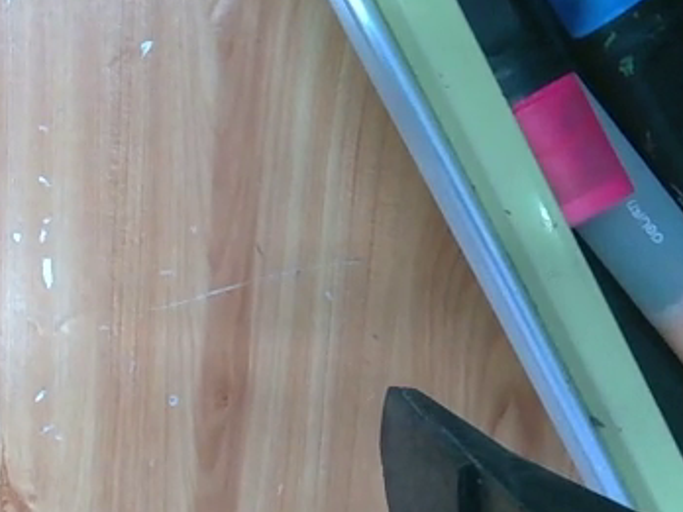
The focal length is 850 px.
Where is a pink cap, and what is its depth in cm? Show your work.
Position in the image: (564, 132)
Opposite edges: (542, 89), (603, 210)
Size in the image = √((603 − 542)² + (210 − 89)²) = 136 px
True size ≈ 3.2 cm
Distance from the camera = focal length × true size / size in the image = 850 × 3.2 / 136 = 20.0 cm
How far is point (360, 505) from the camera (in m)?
0.27
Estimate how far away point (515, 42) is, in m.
0.20
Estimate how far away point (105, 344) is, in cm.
25.3
